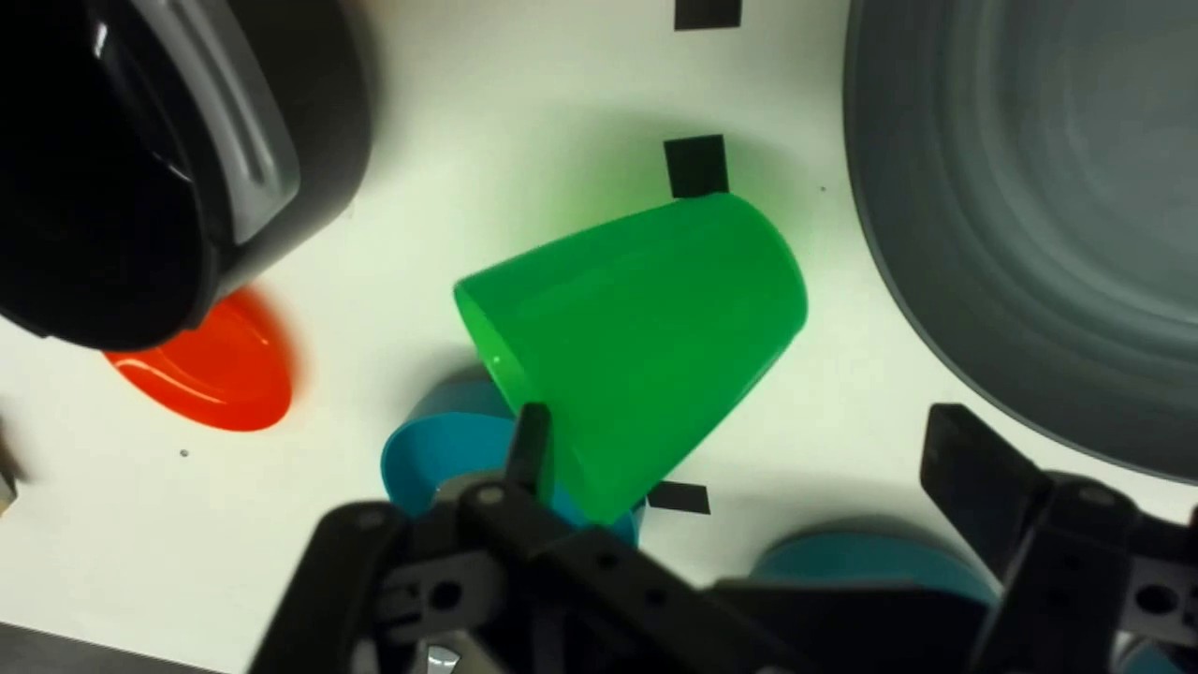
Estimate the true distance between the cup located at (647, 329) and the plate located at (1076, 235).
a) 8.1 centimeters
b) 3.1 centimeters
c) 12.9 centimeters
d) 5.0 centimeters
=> c
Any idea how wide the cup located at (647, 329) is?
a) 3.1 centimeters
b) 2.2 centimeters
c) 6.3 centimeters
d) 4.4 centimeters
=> c
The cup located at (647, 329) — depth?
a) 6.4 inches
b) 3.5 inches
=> a
